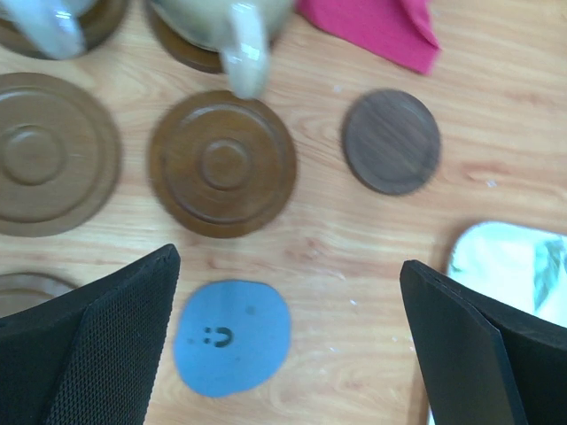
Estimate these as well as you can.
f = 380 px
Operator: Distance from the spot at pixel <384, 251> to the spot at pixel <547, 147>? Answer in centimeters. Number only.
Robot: 20.0
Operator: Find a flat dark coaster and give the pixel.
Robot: <392, 140>
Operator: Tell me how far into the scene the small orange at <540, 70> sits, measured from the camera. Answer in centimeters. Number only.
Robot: Not in view.
